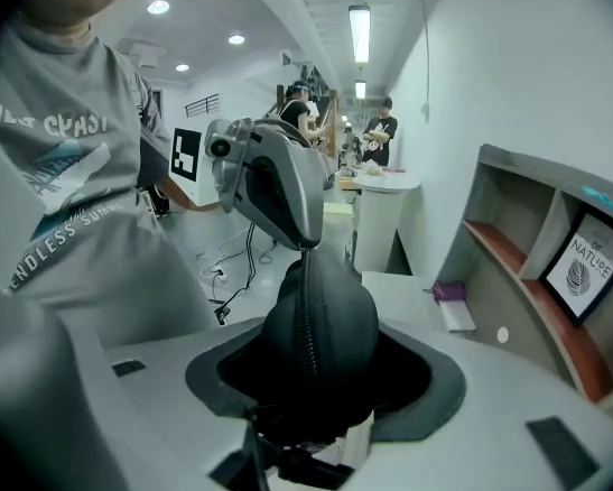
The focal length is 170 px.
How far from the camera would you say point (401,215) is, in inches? 66.7 in
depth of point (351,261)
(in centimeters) 153.8 cm
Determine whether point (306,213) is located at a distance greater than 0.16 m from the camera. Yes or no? no
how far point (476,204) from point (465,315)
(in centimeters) 43.1 cm
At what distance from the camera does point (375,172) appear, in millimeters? 1241 mm
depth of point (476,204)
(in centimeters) 40.1 cm
